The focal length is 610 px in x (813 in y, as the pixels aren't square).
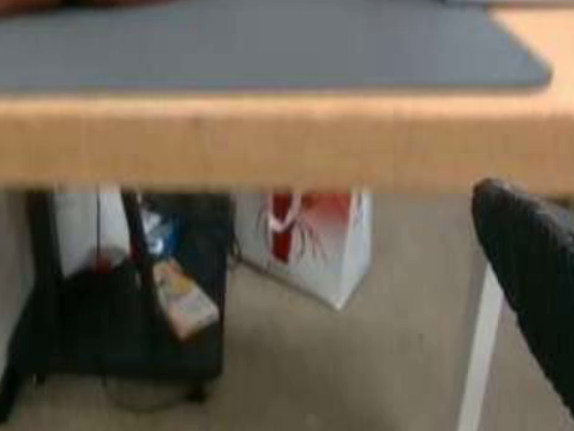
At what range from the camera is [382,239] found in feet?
5.543

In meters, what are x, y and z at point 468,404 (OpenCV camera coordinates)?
(0.282, 0.225, 1.057)

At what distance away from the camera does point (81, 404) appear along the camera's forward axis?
119.9 cm

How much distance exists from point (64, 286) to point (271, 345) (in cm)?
47.5

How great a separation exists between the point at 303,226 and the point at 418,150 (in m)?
1.265

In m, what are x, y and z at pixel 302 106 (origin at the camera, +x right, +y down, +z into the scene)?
(0.005, -0.027, 0.204)

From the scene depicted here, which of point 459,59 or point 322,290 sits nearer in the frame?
point 459,59

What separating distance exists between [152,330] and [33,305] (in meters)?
0.276

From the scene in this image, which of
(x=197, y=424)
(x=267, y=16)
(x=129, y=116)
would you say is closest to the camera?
(x=129, y=116)

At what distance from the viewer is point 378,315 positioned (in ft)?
4.832

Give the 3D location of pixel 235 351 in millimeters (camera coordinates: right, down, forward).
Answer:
(-117, 223, 1345)

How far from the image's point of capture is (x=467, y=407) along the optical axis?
1.059m

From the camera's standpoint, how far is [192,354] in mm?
1207

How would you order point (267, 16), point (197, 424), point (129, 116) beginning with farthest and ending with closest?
1. point (197, 424)
2. point (267, 16)
3. point (129, 116)

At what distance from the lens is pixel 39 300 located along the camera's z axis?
4.084 feet

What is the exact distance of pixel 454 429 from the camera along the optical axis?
1081 millimetres

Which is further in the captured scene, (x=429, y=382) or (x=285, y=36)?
(x=429, y=382)

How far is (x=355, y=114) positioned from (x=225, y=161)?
0.145 feet

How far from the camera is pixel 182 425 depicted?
118.5cm

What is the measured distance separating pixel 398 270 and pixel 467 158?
1.414m

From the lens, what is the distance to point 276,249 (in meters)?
1.533

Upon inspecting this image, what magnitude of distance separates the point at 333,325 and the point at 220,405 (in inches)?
12.79

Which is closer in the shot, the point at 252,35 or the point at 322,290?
the point at 252,35
